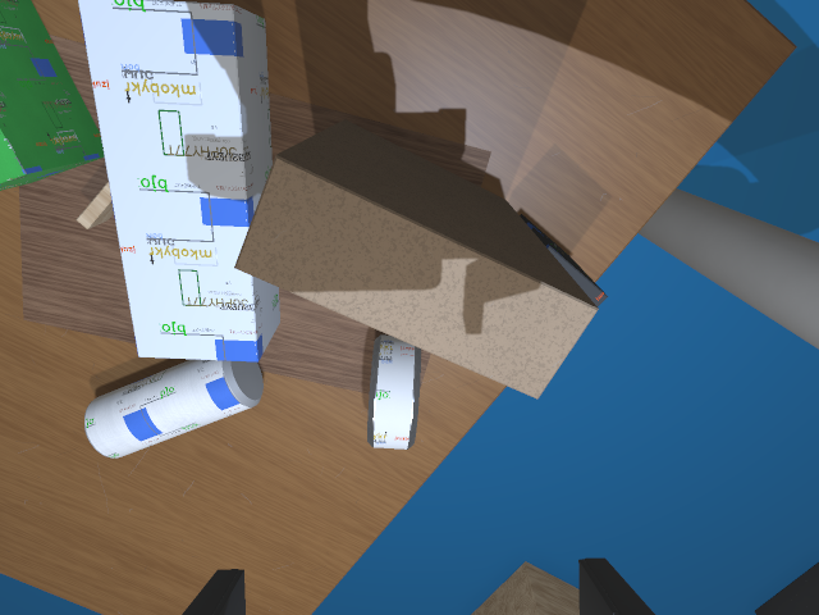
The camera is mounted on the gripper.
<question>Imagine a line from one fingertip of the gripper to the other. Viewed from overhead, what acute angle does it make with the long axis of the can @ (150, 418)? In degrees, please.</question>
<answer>About 22°.</answer>
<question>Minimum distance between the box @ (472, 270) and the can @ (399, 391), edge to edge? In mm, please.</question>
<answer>About 72 mm.</answer>
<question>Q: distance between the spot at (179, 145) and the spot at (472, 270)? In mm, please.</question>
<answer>About 213 mm.</answer>
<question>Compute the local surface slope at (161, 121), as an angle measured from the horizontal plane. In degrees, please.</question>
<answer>About 0°.</answer>
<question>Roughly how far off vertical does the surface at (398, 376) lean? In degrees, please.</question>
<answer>About 43°.</answer>
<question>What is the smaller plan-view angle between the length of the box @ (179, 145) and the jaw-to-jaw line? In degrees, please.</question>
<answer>About 86°.</answer>
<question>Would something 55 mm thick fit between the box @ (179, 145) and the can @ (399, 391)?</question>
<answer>Yes.</answer>
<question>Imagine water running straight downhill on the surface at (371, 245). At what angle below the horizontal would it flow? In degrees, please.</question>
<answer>About 0°.</answer>
